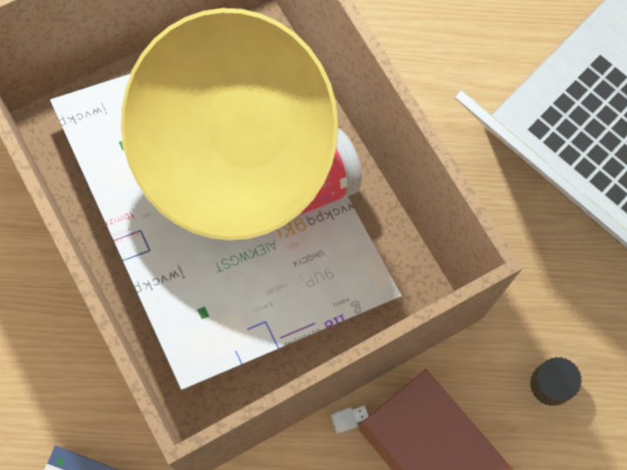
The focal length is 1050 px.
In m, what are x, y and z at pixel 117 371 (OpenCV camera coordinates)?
(-0.174, 0.121, 0.931)

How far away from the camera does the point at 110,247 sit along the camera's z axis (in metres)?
0.962

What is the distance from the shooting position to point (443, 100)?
102.0 centimetres

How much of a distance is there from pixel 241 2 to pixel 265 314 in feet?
1.099

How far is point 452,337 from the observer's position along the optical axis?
3.113 feet

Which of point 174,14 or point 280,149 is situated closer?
point 280,149

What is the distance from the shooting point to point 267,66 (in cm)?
84.9

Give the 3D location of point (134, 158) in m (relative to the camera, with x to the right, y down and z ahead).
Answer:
(-0.144, -0.062, 0.841)

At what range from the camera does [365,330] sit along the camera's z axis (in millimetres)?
945

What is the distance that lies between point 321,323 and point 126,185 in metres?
0.212

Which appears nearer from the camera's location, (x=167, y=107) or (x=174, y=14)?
(x=167, y=107)

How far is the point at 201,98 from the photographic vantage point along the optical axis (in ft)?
2.849

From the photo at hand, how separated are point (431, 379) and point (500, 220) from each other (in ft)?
0.604

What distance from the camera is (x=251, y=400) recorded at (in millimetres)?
923

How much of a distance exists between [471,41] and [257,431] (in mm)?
452

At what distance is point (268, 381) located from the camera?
929mm
